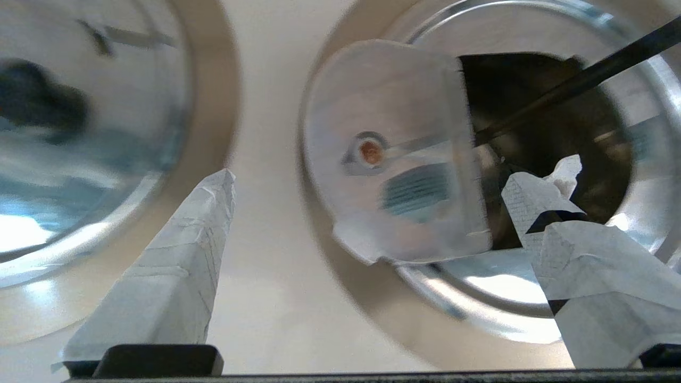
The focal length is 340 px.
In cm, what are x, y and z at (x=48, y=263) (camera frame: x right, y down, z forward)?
(-18.6, 4.5, 21.4)

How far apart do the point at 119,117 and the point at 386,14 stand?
0.200 meters

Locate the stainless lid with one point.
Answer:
(394, 153)

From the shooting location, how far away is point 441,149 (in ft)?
0.715

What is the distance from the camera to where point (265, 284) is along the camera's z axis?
8.79 inches

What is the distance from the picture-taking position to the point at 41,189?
0.703 ft

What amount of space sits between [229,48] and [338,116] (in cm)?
10.7

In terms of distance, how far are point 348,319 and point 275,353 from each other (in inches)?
2.01

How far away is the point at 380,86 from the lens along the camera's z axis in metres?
0.211

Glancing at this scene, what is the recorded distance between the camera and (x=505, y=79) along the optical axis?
0.830ft

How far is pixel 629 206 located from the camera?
0.248 metres

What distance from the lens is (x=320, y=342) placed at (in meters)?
0.221

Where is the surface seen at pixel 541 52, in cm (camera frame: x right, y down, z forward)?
(14.6, -10.3, 25.0)

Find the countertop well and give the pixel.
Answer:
[538,116]

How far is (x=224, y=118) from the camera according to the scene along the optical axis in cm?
24.0

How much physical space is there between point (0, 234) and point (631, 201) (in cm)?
42.4
